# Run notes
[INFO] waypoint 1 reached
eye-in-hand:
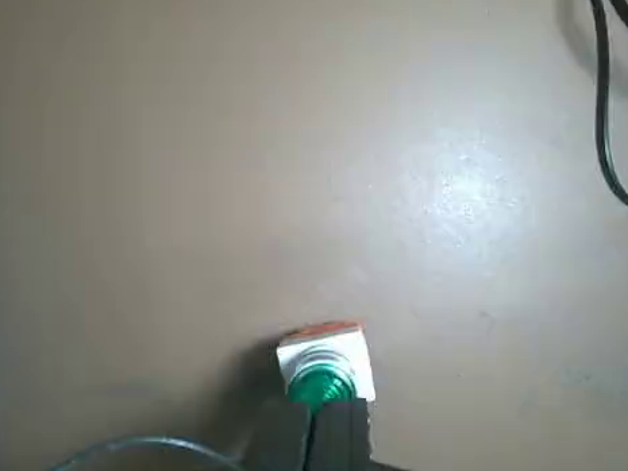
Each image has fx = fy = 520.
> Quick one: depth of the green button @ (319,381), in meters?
About 0.187 m.
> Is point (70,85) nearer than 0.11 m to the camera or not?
No.
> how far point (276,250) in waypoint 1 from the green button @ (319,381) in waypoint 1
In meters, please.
About 0.089 m.
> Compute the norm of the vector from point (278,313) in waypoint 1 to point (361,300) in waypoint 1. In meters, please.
About 0.042 m.
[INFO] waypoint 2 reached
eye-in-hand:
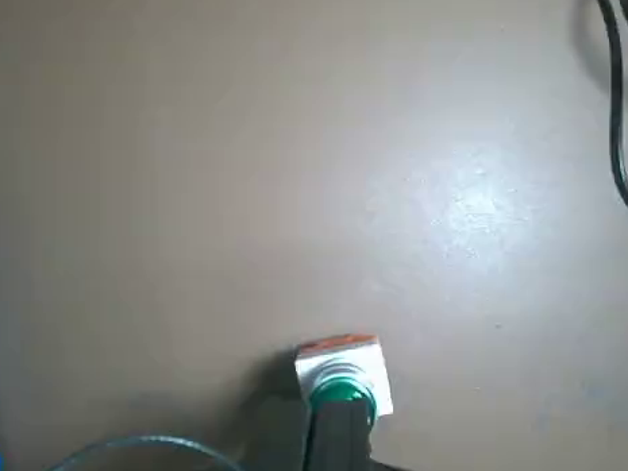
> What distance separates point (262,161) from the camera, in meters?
About 0.262 m.
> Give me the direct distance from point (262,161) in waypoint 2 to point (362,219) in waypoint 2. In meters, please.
About 0.057 m.
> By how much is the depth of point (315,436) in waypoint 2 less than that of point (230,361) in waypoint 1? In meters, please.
0.141 m.
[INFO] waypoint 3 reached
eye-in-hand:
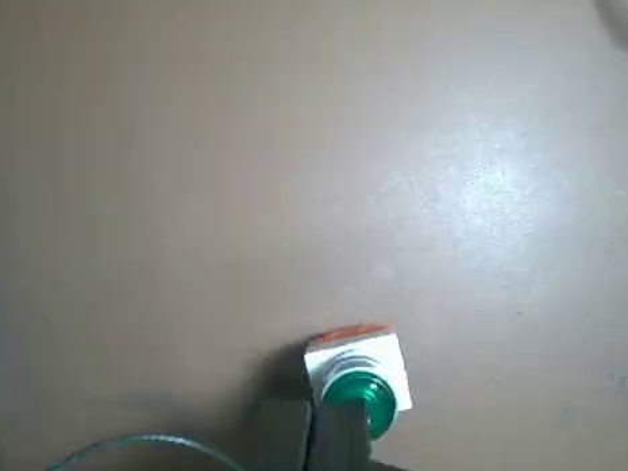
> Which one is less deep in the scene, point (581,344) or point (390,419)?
Point (390,419).
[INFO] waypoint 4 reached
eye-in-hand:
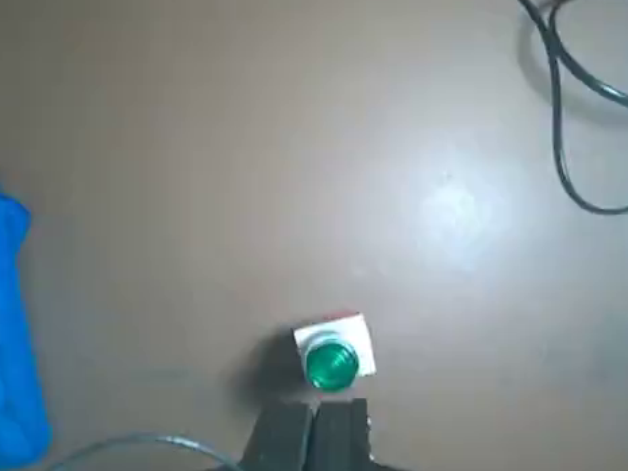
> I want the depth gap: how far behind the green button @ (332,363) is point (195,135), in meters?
About 0.083 m.
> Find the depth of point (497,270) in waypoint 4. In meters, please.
About 0.305 m.
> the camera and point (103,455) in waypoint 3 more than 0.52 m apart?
No.
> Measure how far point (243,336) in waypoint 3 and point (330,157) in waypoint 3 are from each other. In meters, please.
About 0.093 m.
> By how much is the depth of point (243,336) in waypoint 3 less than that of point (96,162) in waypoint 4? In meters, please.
0.074 m.
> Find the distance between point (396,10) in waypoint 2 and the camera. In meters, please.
About 0.257 m.
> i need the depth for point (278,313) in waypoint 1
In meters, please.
About 0.262 m.
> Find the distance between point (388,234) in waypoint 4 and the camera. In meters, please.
About 0.309 m.
